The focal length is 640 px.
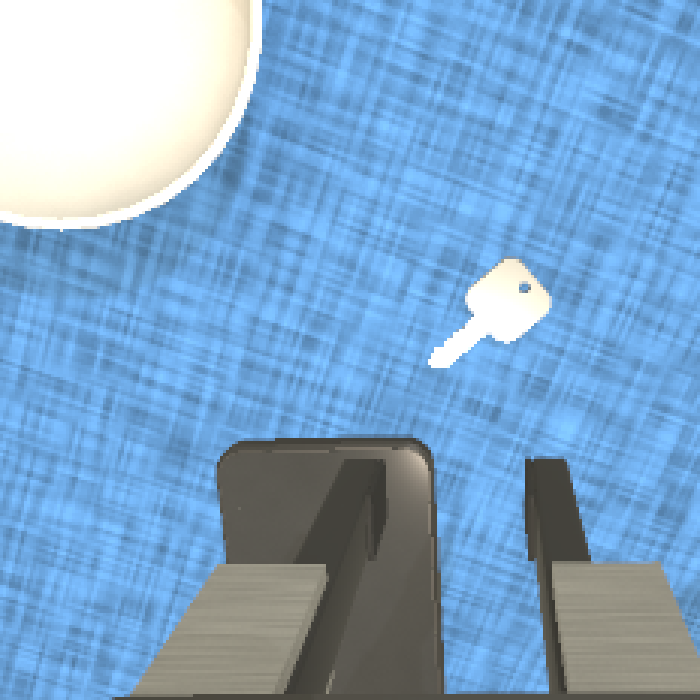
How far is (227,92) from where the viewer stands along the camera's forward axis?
19.7 cm

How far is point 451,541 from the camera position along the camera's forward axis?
0.242 metres

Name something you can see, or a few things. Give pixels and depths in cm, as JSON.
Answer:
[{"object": "key", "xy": [496, 309], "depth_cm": 20.9}]

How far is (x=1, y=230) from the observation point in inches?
9.55

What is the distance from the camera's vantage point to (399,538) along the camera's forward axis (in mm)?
237

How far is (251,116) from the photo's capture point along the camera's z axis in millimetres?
213

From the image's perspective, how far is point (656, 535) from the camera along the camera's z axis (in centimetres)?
22.5

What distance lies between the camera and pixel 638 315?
0.203 m

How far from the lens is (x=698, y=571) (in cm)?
22.5
